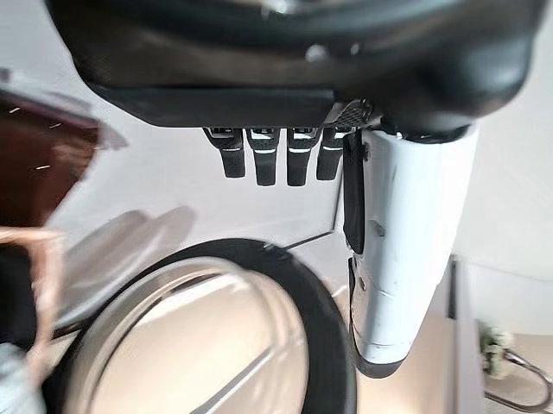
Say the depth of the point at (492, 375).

40.4 inches.

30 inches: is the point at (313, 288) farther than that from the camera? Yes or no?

No.

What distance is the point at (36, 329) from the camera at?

9.8 inches.

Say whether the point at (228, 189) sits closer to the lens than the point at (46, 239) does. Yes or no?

No.

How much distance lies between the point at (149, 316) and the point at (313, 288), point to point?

11.1 inches.

